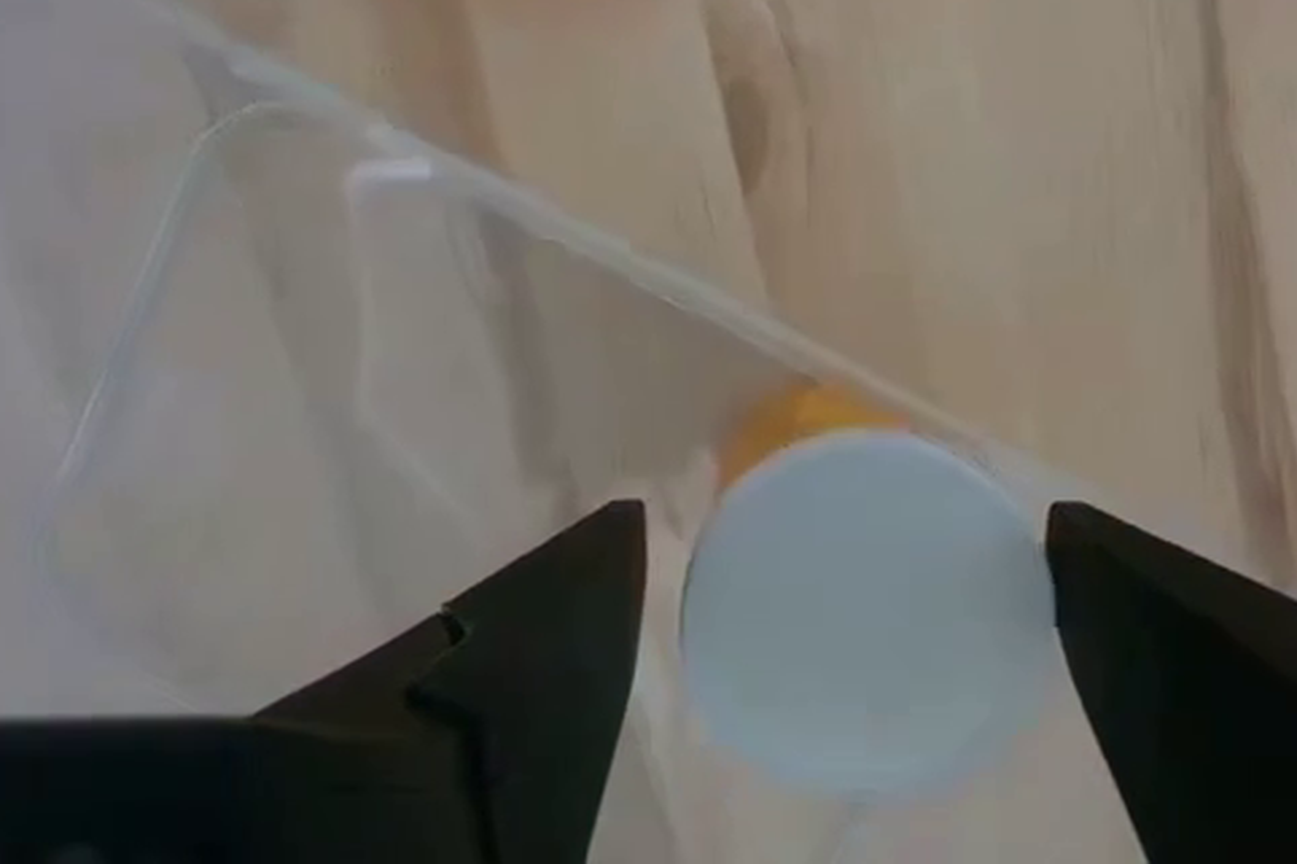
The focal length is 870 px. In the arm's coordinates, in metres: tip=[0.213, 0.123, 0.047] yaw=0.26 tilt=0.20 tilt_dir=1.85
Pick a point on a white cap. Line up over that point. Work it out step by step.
White cap: pixel (867, 631)
Going straight down, the gripper lands at: (860, 535)
Error right in the image ≈ 0.000 m
Error up in the image ≈ -0.010 m
Image right, in the arm's axes = (cos(yaw), sin(yaw)) = (cos(0.26), sin(0.26)) = (0.966, 0.257)
Image up, in the arm's axes = (-sin(yaw), cos(yaw)) = (-0.257, 0.966)
Move = error right × image right + error up × image up = 0.000 × (0.966, 0.257) + (-0.010) × (-0.257, 0.966) = (0.003, -0.010) m
New position = tip + move = (0.213, 0.123) + (0.003, -0.010) = (0.216, 0.113) m
Distance to move = √(0.003² + (-0.010)²) = 0.010 m
Lined up already (within 0.02 m)? 0.010 < 0.02, so yes
